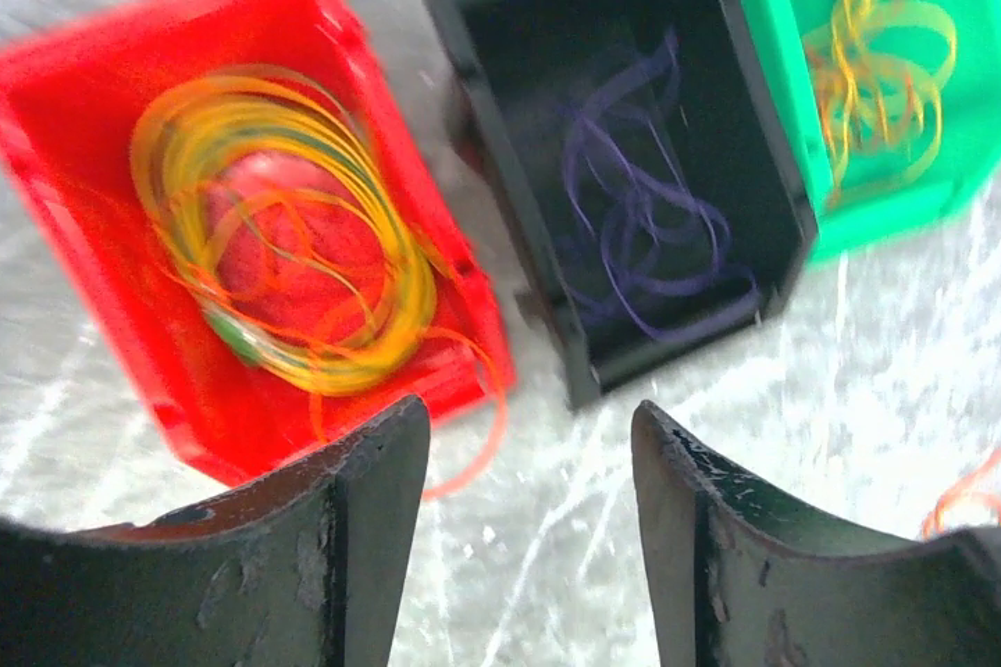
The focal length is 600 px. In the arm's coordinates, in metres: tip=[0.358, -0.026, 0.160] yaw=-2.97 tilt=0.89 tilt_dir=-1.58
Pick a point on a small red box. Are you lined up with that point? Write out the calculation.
Small red box: pixel (61, 89)
Where the gripper would land if lowered straight down: (481, 373)
Gap right in the picture ≈ -0.144 m
Gap up in the picture ≈ 0.098 m
Picture right, in the arm's axes = (cos(yaw), sin(yaw)) = (cos(-2.97), sin(-2.97)) = (-0.985, -0.171)
Picture up, in the arm's axes = (-sin(yaw), cos(yaw)) = (0.171, -0.985)
Move = gap right · picture right + gap up · picture up = -0.144 · (-0.985, -0.171) + 0.098 · (0.171, -0.985) = (0.159, -0.072) m
Goal = tip + move = (0.358, -0.026) + (0.159, -0.072) = (0.517, -0.098) m
Distance to move = √(0.159² + (-0.072)²) = 0.175 m
Lined up (within 0.02 m)? 0.175 ≥ 0.02, so no
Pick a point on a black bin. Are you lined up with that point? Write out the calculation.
Black bin: pixel (613, 118)
Where the gripper would land if lowered straight down: (481, 373)
Gap right in the picture ≈ 0.070 m
Gap up in the picture ≈ 0.127 m
Picture right, in the arm's axes = (cos(yaw), sin(yaw)) = (cos(-2.97), sin(-2.97)) = (-0.985, -0.171)
Picture up, in the arm's axes = (-sin(yaw), cos(yaw)) = (0.171, -0.985)
Move = gap right · picture right + gap up · picture up = 0.070 · (-0.985, -0.171) + 0.127 · (0.171, -0.985) = (-0.047, -0.137) m
Goal = tip + move = (0.358, -0.026) + (-0.047, -0.137) = (0.311, -0.163) m
Distance to move = √((-0.047)² + (-0.137)²) = 0.145 m
Lined up (within 0.02 m)? 0.145 ≥ 0.02, so no
